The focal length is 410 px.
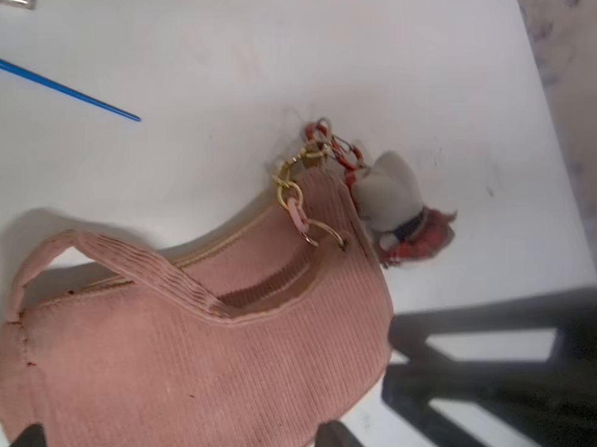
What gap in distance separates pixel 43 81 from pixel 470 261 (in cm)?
40.2

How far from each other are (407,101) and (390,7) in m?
0.088

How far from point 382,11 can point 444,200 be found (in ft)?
0.584

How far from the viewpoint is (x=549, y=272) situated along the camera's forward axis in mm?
540

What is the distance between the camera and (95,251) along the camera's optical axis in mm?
193

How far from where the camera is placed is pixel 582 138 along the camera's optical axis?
670 mm

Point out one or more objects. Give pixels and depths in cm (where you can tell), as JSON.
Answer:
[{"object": "gold chain", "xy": [290, 193]}, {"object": "blue brush", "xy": [2, 63], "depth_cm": 19.1}, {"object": "decoration", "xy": [392, 202], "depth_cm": 33.9}]

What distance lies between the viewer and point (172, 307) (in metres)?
0.230

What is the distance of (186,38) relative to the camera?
0.273 metres

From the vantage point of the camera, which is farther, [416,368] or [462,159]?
[462,159]

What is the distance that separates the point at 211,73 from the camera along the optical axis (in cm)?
28.4

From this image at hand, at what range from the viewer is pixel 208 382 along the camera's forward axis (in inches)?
9.40

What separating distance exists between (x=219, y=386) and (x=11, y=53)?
0.717ft

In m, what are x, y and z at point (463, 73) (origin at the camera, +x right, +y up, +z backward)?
(0.164, 0.149, -0.489)

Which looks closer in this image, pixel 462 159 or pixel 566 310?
pixel 566 310

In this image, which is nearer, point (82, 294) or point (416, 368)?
point (416, 368)

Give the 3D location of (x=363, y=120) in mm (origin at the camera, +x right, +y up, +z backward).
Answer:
(51, 84, -380)

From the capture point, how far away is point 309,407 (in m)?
0.285
